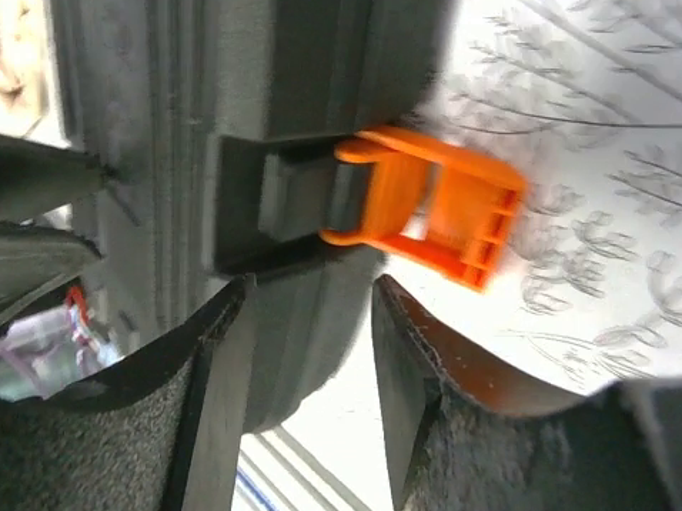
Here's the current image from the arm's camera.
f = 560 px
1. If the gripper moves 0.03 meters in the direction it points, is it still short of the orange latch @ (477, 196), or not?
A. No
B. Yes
A.
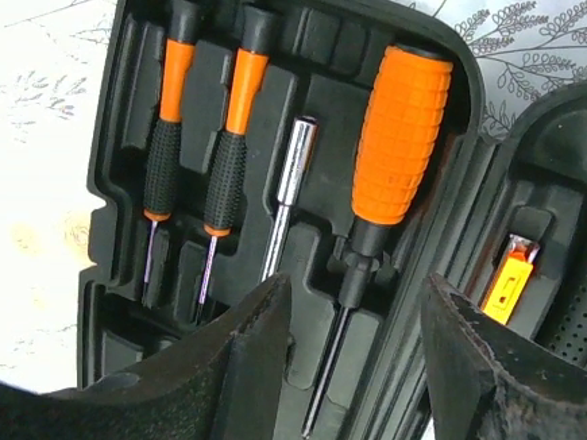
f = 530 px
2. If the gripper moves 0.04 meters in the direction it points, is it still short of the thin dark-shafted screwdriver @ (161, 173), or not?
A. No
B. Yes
B.
